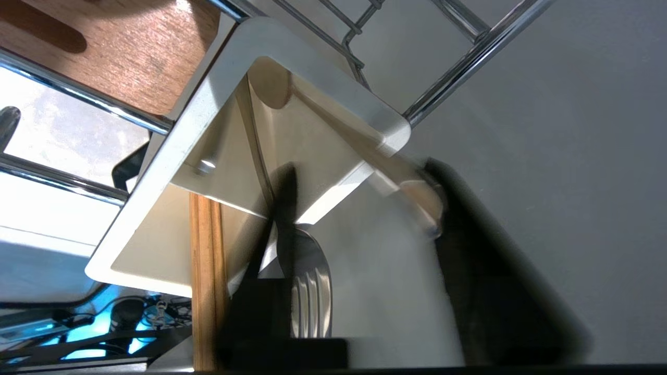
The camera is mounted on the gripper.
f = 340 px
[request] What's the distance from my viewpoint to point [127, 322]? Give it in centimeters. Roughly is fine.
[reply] 122 cm.
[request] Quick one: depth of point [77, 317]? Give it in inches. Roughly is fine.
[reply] 47 in.
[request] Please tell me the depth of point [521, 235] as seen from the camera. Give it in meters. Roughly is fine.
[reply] 0.46 m.
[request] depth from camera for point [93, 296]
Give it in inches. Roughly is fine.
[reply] 45 in.
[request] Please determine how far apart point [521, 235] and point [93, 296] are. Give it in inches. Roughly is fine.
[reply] 52 in.
